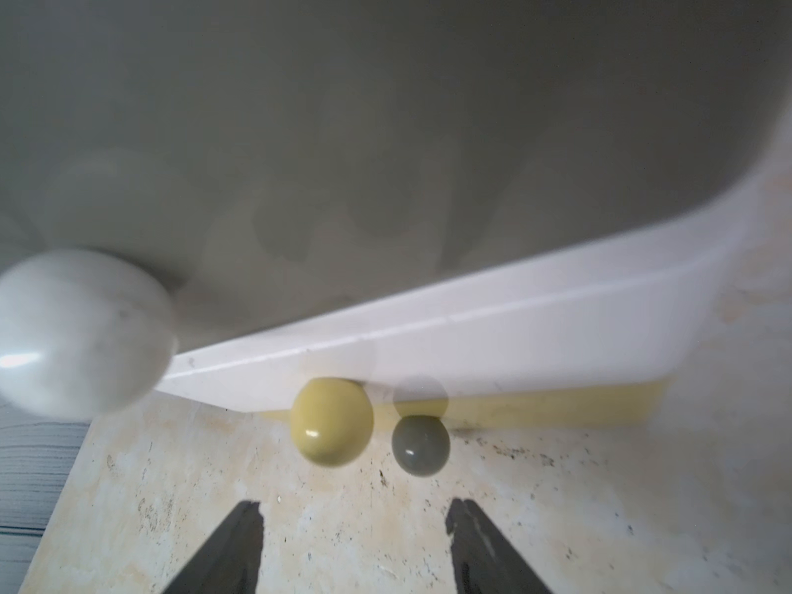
**Question:** Measure the width of the yellow knob from the image. Reply in plain English.
**Answer:** Maybe 1.1 inches.

**Question:** i need the depth for the yellow knob
Reply in plain English.
**Answer:** Roughly 4.1 inches.

